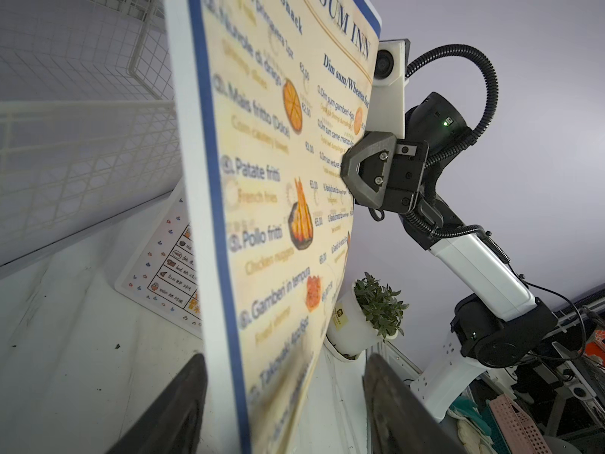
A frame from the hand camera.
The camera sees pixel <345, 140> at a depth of 19 cm.
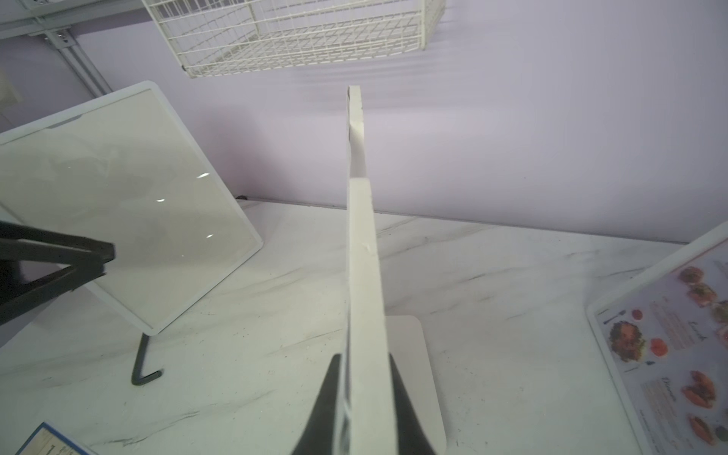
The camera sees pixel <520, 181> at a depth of 43 cm.
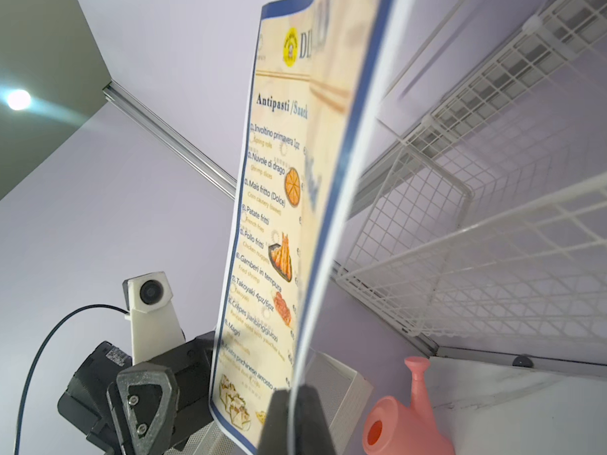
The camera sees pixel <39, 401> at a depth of 60 cm.
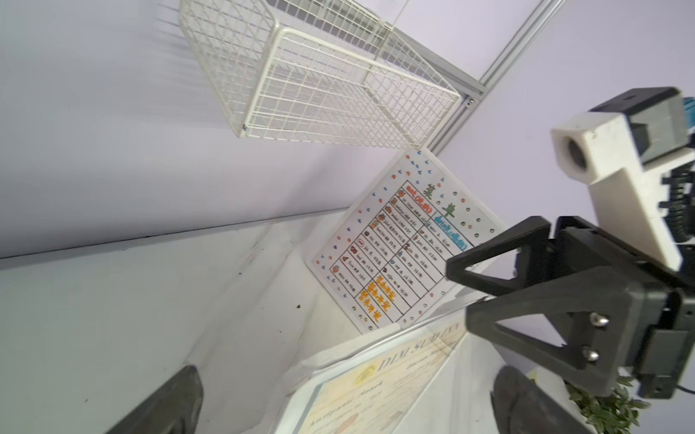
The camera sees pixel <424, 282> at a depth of 50 cm.
